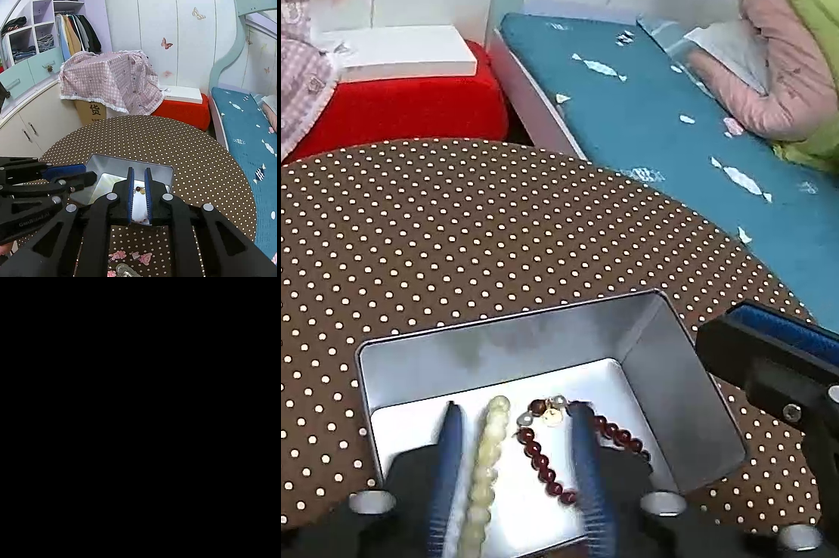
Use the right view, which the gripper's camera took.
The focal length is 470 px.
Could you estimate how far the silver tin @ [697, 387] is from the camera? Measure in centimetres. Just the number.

20.2

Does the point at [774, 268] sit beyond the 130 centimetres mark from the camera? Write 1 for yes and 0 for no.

0

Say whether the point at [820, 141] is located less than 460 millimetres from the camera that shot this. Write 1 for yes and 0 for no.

0

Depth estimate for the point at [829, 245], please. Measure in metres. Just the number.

0.958

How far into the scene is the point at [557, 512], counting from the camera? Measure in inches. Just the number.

8.0

